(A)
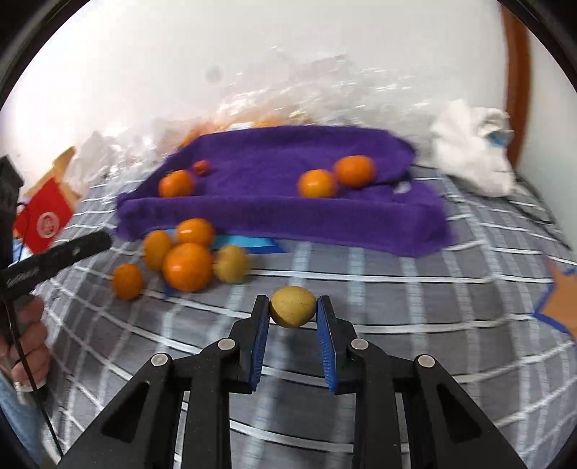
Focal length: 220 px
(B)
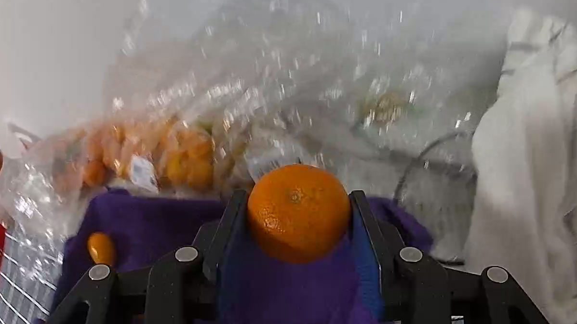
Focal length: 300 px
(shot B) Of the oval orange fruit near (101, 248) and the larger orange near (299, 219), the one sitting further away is the oval orange fruit.
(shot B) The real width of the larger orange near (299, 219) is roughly 4 cm.
